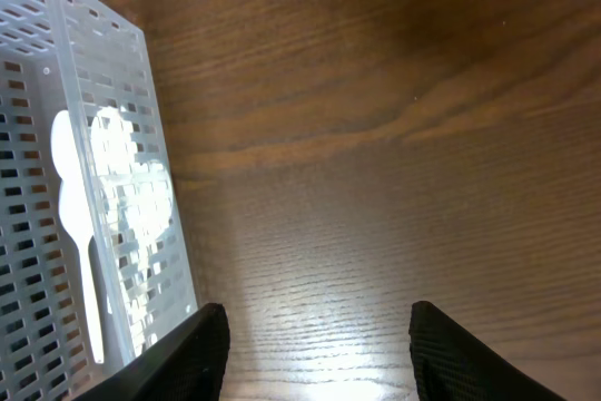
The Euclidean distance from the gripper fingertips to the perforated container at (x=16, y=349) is 27 centimetres.
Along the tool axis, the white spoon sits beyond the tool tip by 18 centimetres.
